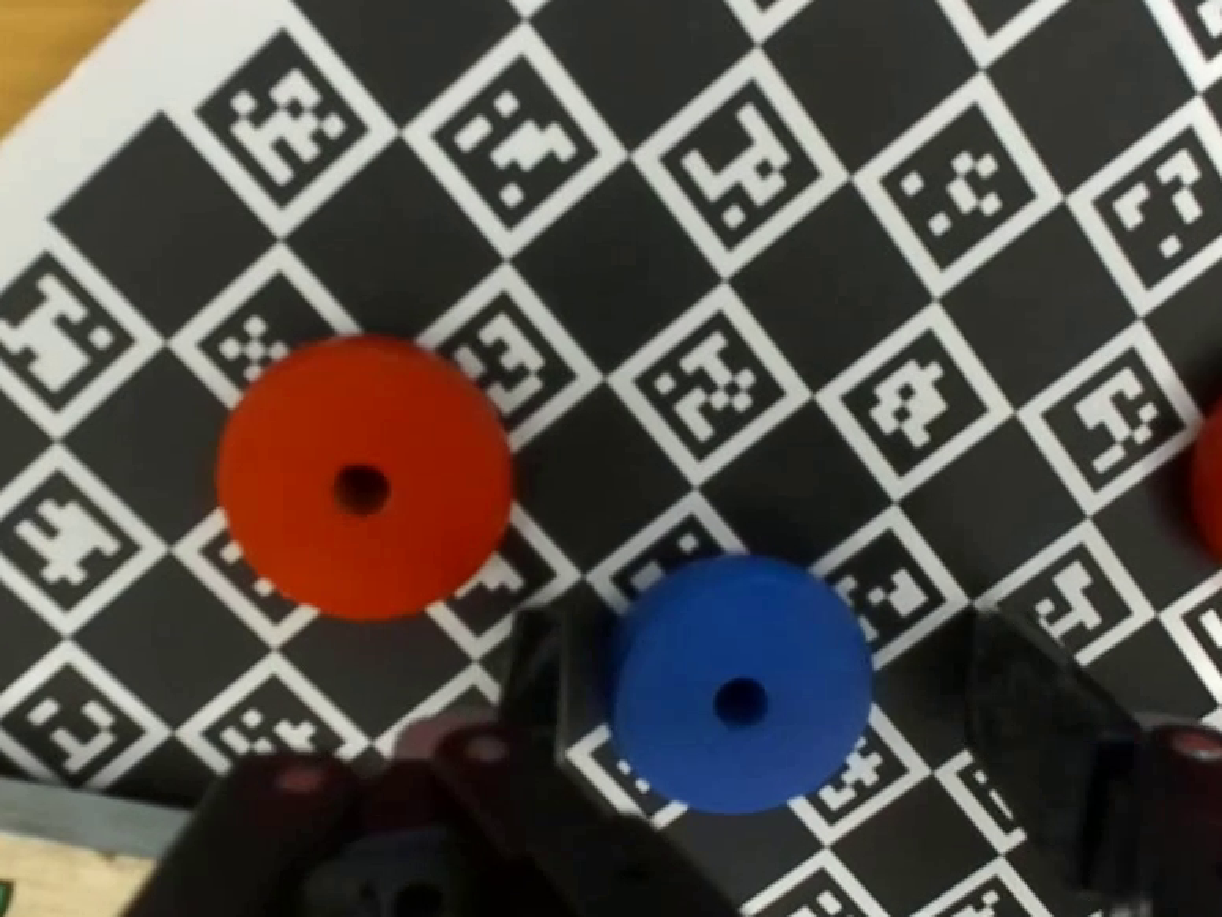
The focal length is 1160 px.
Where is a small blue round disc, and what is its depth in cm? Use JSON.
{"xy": [739, 694], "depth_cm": 16.4}
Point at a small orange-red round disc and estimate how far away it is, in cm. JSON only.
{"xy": [361, 452], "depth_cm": 14.3}
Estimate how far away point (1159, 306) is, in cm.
15.4
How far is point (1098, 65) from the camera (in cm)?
14.3
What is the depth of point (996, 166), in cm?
14.6
